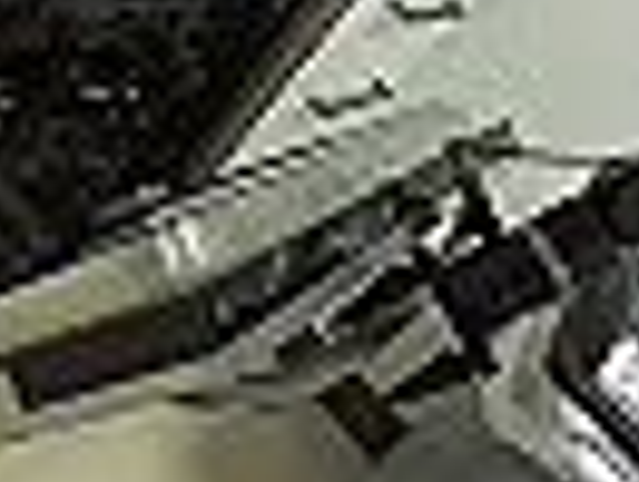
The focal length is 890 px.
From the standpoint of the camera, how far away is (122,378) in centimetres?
48.3

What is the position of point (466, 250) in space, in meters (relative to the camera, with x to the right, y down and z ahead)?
(0.113, 0.007, 0.697)

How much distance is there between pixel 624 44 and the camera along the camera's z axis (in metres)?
1.350

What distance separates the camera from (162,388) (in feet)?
1.631

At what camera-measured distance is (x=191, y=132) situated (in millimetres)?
1103

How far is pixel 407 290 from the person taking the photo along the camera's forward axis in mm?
670

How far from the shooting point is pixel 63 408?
1.677 feet

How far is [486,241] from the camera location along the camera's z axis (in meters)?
0.685

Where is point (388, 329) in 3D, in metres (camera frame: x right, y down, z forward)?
(0.051, 0.066, 0.677)

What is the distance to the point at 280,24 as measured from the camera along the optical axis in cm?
102.1

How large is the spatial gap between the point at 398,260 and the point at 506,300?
0.287ft

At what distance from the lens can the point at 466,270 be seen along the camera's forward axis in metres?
0.672

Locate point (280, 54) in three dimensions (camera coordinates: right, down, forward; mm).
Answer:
(-47, -219, 1035)
